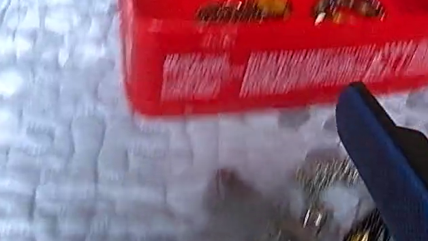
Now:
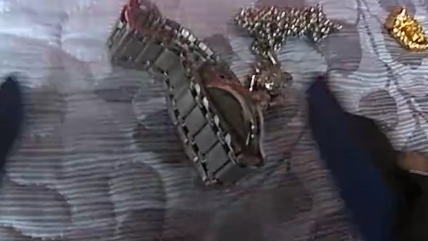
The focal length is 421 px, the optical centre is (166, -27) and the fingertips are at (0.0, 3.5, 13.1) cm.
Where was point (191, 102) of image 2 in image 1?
[268, 239]
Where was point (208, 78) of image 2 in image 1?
[279, 222]
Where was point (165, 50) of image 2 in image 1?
[246, 206]
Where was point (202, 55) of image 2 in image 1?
[272, 208]
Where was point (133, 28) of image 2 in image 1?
[224, 193]
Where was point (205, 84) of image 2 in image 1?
[277, 227]
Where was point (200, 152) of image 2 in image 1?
out of view
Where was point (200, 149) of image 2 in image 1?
out of view
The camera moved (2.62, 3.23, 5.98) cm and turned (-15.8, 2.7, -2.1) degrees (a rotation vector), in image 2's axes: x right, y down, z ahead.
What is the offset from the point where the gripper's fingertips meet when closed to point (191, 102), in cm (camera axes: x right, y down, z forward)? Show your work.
Match in image 1: (268, 239)
Lens distortion: too large to triangulate
Estimated depth: about 12.4 cm
Right of the camera = (x - centre x) * depth / focal length = (191 - 166) * 12.4 / 421 = 0.7 cm
Down from the camera = (y - centre y) * depth / focal length = (102 - (-27)) * 12.4 / 421 = 3.8 cm
From the fingertips = (right, down, depth) - fingertips = (0.7, 3.8, 12.4) - (0.0, 3.5, 13.1) = (0.7, 0.3, -0.7) cm
Between the fingers? yes
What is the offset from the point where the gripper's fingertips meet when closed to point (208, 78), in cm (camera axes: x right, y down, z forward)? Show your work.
Match in image 1: (279, 222)
Lens distortion: too large to triangulate
Estimated depth: about 12.8 cm
Right of the camera = (x - centre x) * depth / focal length = (208 - 166) * 12.8 / 421 = 1.3 cm
Down from the camera = (y - centre y) * depth / focal length = (78 - (-27)) * 12.8 / 421 = 3.2 cm
From the fingertips = (right, down, depth) - fingertips = (1.3, 3.2, 12.8) - (0.0, 3.5, 13.1) = (1.3, -0.3, -0.3) cm
Between the fingers? yes
